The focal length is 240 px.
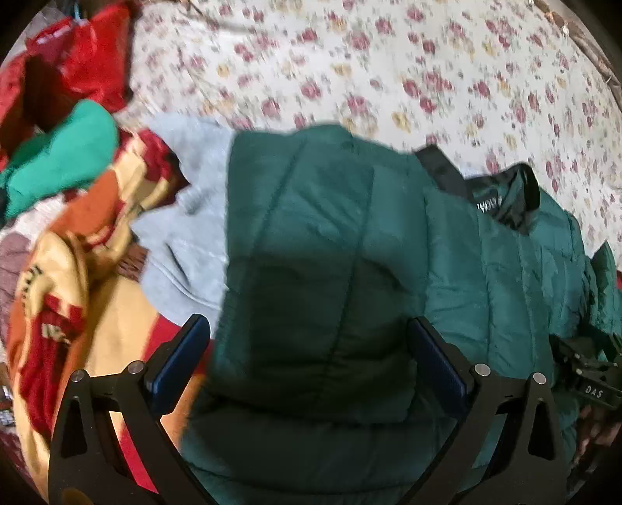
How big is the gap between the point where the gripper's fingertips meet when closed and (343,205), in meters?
0.065

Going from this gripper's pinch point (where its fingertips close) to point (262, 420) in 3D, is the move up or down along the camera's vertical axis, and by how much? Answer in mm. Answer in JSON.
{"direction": "down", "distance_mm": 43}

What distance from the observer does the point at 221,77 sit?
26.2cm

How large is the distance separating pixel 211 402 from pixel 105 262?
17.4 centimetres

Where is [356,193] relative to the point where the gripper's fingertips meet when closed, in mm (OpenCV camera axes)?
(29, -71, 8)

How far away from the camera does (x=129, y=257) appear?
18.8 cm

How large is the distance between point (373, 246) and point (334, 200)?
3.3cm

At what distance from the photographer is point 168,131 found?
0.224 m

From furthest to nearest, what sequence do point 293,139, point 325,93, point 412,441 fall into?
point 325,93, point 293,139, point 412,441

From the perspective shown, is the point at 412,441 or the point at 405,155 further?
the point at 405,155

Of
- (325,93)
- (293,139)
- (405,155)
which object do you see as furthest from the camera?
(325,93)

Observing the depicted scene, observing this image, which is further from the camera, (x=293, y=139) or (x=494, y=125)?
(x=494, y=125)

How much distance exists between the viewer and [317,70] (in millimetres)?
252

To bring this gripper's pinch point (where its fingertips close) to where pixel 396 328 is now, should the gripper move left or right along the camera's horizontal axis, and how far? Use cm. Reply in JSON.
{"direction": "right", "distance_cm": 4.4}

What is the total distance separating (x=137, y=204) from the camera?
0.211m

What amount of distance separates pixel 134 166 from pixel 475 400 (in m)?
0.320

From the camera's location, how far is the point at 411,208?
0.473 ft

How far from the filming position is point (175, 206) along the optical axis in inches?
8.81

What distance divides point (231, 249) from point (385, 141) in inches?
9.13

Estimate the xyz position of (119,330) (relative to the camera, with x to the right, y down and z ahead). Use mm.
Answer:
(-158, 64, 147)

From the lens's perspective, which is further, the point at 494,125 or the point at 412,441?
the point at 494,125

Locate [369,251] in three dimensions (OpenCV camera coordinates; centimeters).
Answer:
(3.2, -0.1, 12.1)

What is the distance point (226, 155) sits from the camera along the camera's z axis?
9.10 inches

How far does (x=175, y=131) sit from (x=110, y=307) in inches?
8.06

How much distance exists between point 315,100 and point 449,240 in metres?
0.237

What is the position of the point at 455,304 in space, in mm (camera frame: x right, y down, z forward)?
(87, 30, 120)

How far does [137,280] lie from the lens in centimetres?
17.9
